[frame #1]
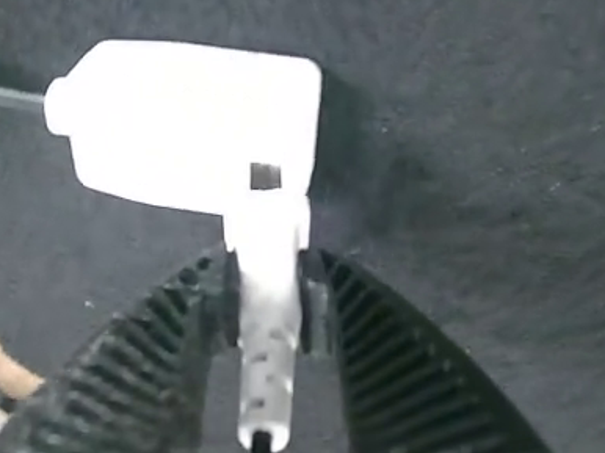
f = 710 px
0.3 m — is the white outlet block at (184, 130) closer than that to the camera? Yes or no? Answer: yes
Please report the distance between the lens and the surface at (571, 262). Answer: Its depth is about 0.160 m.
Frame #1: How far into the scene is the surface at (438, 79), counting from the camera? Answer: 0.139 m.
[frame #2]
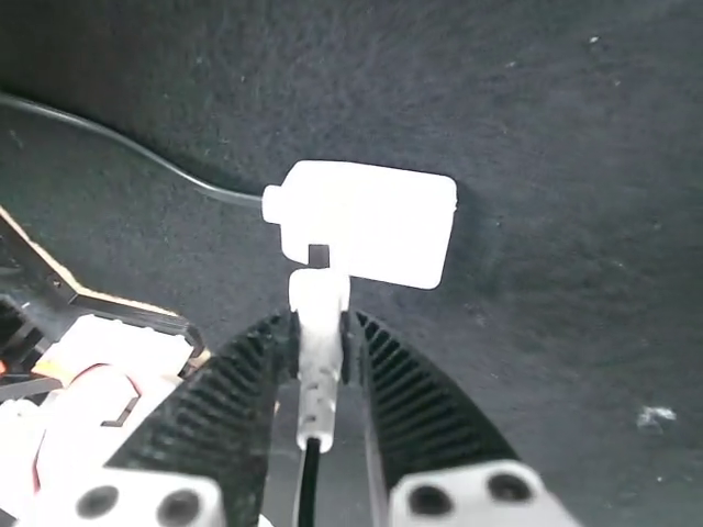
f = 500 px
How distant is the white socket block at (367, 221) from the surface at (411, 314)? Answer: approx 0.055 m
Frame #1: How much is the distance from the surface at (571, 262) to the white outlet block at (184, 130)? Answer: approx 0.090 m
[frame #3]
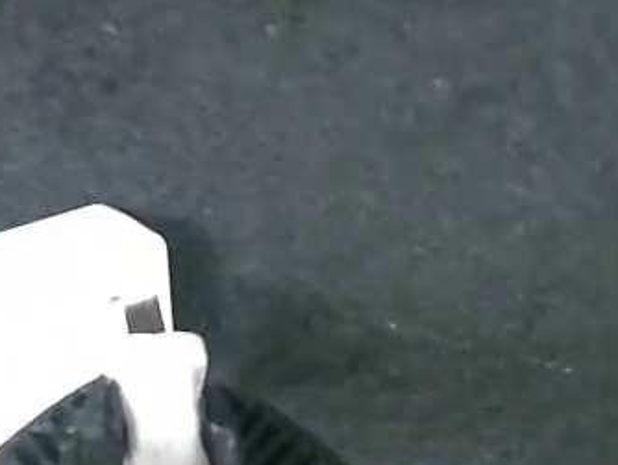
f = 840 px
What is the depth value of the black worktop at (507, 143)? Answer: It's roughly 0.135 m from the lens.
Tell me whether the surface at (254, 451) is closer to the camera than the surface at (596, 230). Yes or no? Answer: yes
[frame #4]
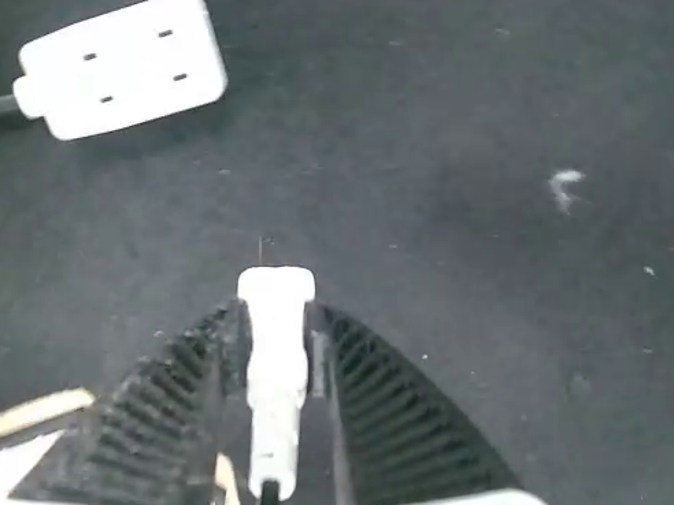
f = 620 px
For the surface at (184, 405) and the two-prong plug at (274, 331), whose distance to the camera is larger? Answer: The two-prong plug at (274, 331) is farther.
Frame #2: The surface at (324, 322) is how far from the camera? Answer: Around 0.127 m.
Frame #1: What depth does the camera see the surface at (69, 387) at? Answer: I'd estimate 0.095 m.
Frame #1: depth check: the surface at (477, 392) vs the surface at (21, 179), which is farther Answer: The surface at (21, 179), it's more distant.
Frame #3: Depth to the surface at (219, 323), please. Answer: It's 0.148 m away.
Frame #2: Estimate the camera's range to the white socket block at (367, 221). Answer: About 0.137 m.
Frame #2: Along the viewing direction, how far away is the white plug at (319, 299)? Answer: I'd estimate 0.128 m.
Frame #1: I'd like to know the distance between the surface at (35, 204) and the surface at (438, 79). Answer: Approximately 0.104 m.
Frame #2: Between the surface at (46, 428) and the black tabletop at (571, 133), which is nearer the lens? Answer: Going with the black tabletop at (571, 133).
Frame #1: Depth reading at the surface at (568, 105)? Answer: It's about 0.137 m away.
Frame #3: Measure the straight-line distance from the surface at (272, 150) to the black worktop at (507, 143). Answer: The distance is about 0.036 m.
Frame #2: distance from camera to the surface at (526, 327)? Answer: Maybe 0.171 m.
